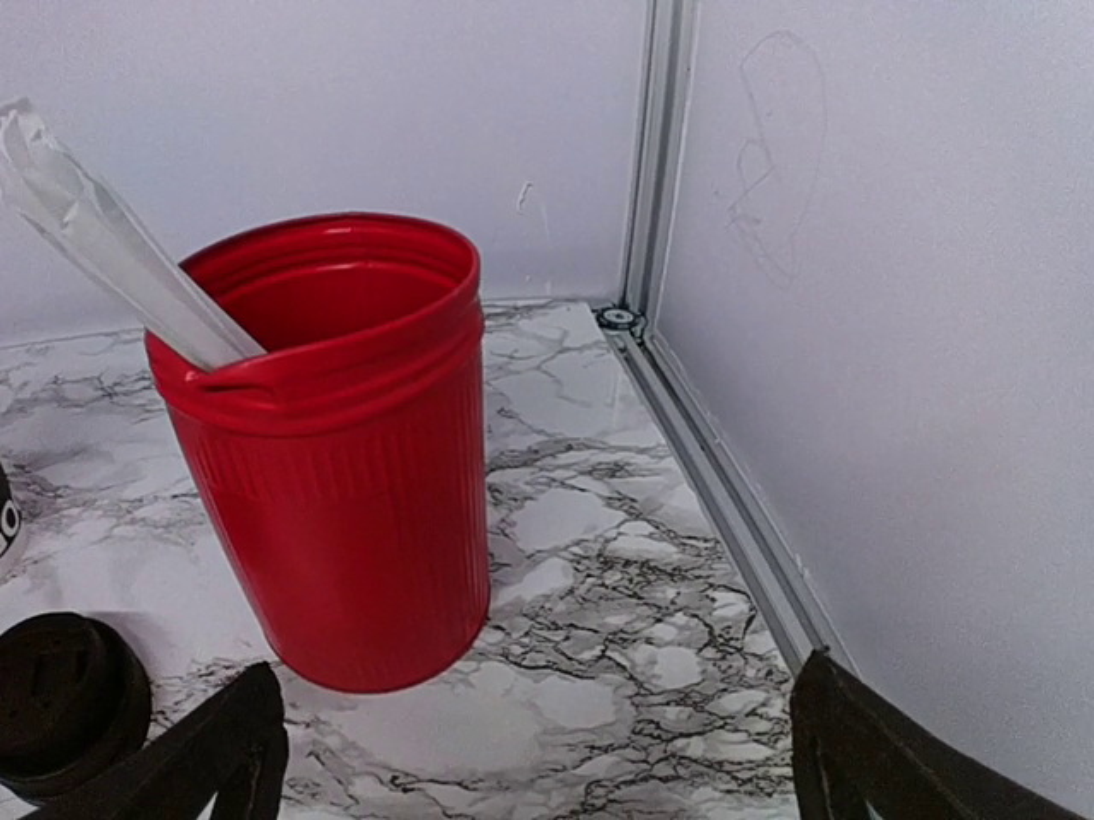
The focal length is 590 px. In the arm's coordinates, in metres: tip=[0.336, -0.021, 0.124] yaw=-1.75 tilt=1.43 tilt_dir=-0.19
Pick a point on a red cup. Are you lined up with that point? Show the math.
Red cup: pixel (332, 448)
Going straight down, the gripper lands: below the picture
Gap right in the picture ~ -0.049 m
Gap up in the picture ~ 0.059 m
Picture right, in the arm's axes = (cos(yaw), sin(yaw)) = (cos(-1.75), sin(-1.75)) = (-0.178, -0.984)
Picture up, in the arm's axes = (-sin(yaw), cos(yaw)) = (0.984, -0.178)
Move = gap right * picture right + gap up * picture up = -0.049 * (-0.178, -0.984) + 0.059 * (0.984, -0.178) = (0.067, 0.038) m
Goal = tip + move = (0.336, -0.021) + (0.067, 0.038) = (0.403, 0.017) m
Length of the move = sqrt(0.067**2 + 0.038**2) = 0.077 m
Lined up (within 0.02 m)? 0.077 >= 0.02, so no
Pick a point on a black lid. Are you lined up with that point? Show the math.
Black lid: pixel (74, 684)
Going straight down, the gripper lands: below the picture
Gap right in the picture ~ -0.170 m
Gap up in the picture ~ 0.025 m
Picture right, in the arm's axes = (cos(yaw), sin(yaw)) = (cos(-1.75), sin(-1.75)) = (-0.178, -0.984)
Picture up, in the arm's axes = (-sin(yaw), cos(yaw)) = (0.984, -0.178)
Move = gap right * picture right + gap up * picture up = -0.170 * (-0.178, -0.984) + 0.025 * (0.984, -0.178) = (0.055, 0.163) m
Goal = tip + move = (0.336, -0.021) + (0.055, 0.163) = (0.391, 0.142) m
Length of the move = sqrt(0.055**2 + 0.163**2) = 0.172 m
Lined up (within 0.02 m)? 0.172 >= 0.02, so no
